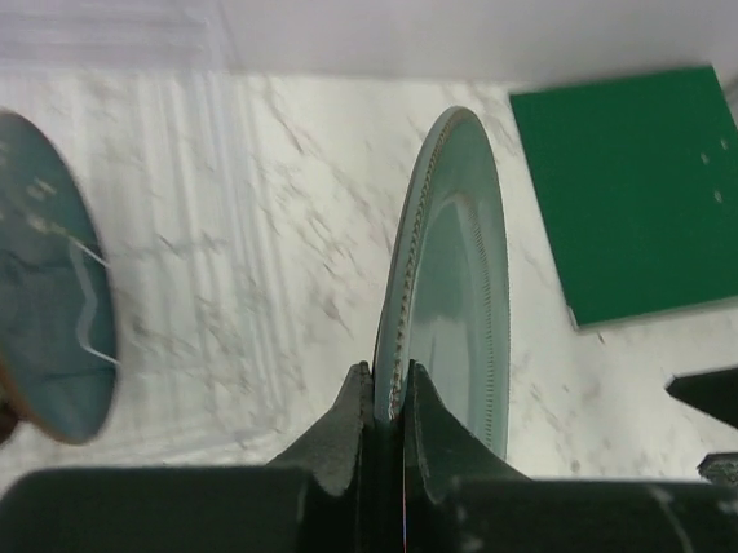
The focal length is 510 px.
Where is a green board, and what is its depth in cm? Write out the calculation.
Position in the image: (655, 216)
Edge pixels: (621, 79), (684, 306)
Span in pixels = √((684 − 621)² + (306 − 79)²) = 236 px
True span ≈ 30.3 cm
Distance from the camera = focal length × true span ÷ span in pixels = 510 × 30.3 ÷ 236 = 65.5 cm
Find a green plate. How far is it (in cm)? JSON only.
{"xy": [443, 322], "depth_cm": 21.0}
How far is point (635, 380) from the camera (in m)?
0.59
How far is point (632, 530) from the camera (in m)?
0.03
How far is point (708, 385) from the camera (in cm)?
33.1
